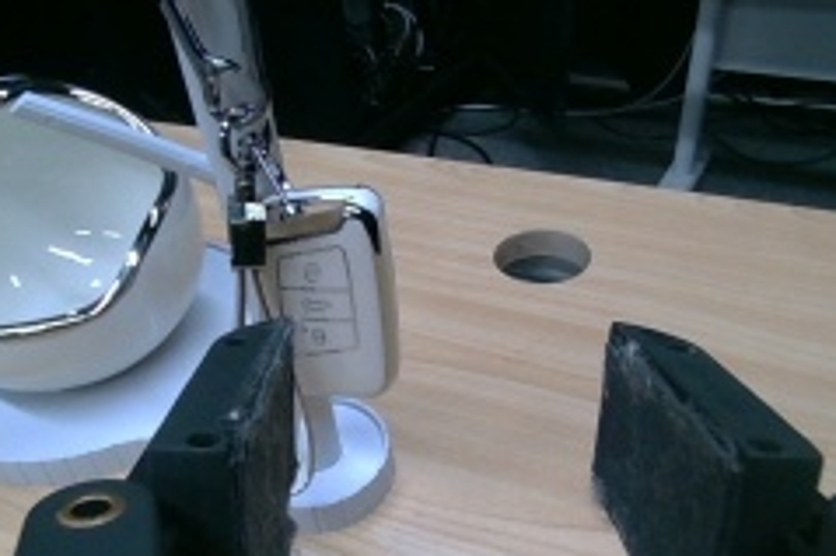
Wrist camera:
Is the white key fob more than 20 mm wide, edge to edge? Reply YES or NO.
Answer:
YES
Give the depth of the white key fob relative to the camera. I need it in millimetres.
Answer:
202 mm
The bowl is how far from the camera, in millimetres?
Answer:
363 mm
